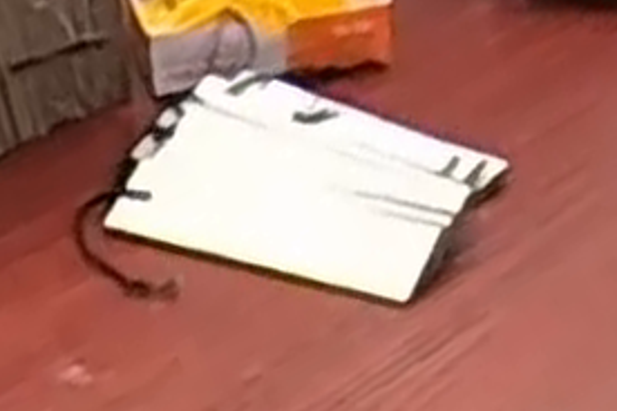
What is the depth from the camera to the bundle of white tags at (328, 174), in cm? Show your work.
Edge pixels: (135, 146), (456, 228)
Physical size parallel to the image plane ≈ 12.6 cm
Size in pixels = √((456 − 135)² + (228 − 146)²) = 331 px
Focal length ≈ 1710 px
Distance from the camera = focal length × physical size / size in pixels = 1710 × 12.6 / 331 = 65.1 cm
